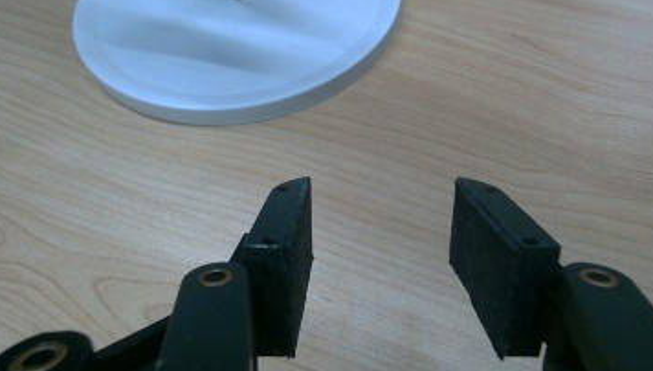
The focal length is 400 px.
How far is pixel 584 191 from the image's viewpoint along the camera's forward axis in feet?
0.592

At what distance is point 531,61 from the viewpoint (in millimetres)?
225

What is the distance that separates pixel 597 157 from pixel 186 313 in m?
0.204

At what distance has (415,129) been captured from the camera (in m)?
0.206

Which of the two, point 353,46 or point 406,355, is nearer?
point 406,355

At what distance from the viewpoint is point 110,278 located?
17.8 centimetres

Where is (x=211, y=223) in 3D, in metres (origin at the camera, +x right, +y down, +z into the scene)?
(-0.053, 0.017, 0.188)

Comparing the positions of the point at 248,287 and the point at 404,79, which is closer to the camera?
the point at 248,287

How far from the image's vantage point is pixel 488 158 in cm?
19.4

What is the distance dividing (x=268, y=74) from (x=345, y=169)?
0.071 metres

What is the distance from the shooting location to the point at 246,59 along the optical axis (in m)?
0.228

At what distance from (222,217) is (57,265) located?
2.91 inches

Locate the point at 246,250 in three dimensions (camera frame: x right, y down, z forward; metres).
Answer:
(-0.015, 0.012, 0.075)

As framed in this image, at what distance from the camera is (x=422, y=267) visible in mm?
169

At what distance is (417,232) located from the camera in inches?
6.97

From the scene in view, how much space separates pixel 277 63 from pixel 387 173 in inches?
3.54

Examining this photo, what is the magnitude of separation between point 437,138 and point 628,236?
3.77 inches

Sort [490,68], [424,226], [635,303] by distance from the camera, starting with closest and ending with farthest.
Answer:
[635,303] < [424,226] < [490,68]

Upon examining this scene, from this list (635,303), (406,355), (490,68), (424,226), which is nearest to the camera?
(635,303)

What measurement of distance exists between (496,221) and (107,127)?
0.213 meters

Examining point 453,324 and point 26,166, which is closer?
point 453,324

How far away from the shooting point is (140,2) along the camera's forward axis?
0.262 metres

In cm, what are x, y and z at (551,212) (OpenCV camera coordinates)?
(10.3, 1.2, 17.7)
